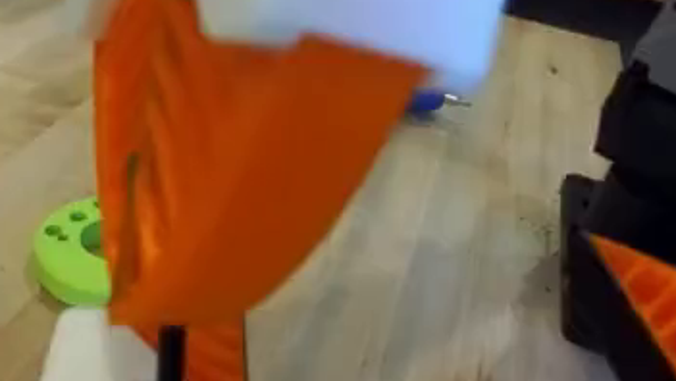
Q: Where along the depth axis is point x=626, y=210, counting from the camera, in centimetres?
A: 46.5
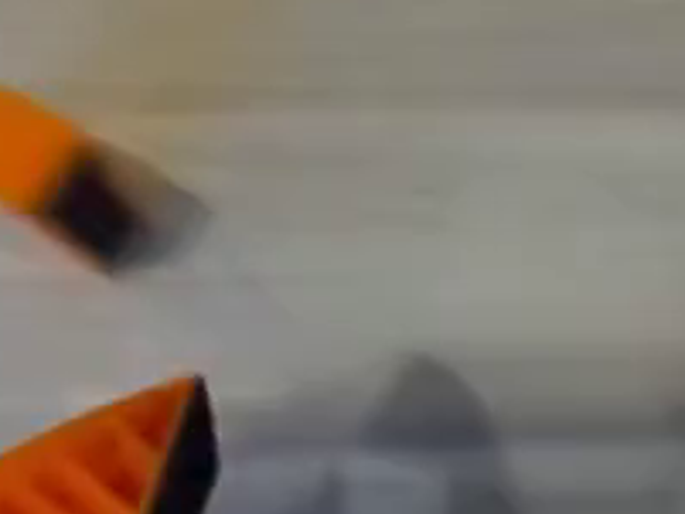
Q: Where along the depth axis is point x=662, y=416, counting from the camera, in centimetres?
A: 32.5
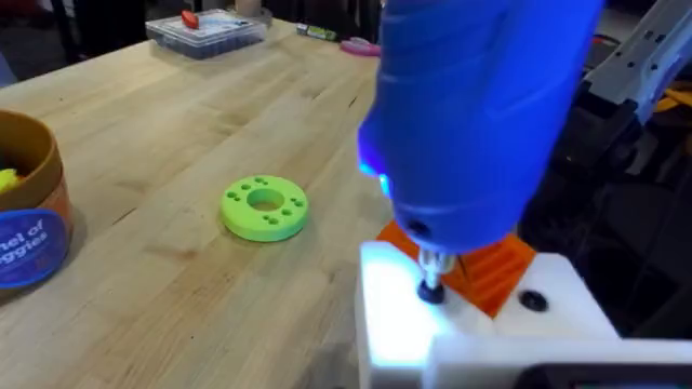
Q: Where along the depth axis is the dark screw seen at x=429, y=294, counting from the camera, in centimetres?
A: 13.8
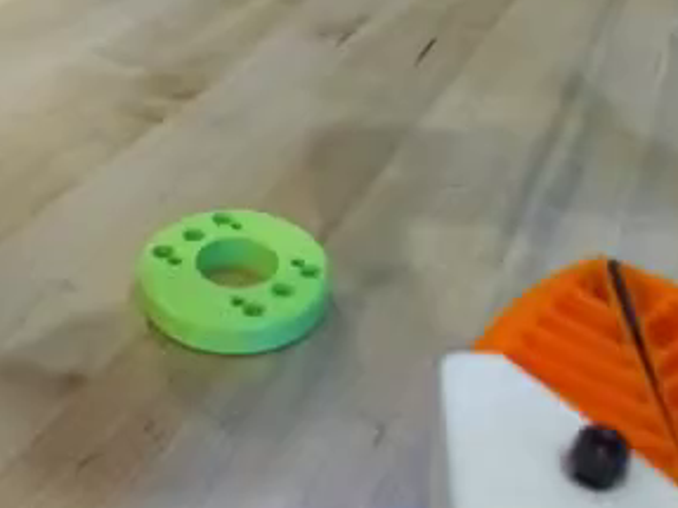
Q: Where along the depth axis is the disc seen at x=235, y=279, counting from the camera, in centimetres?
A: 42.3
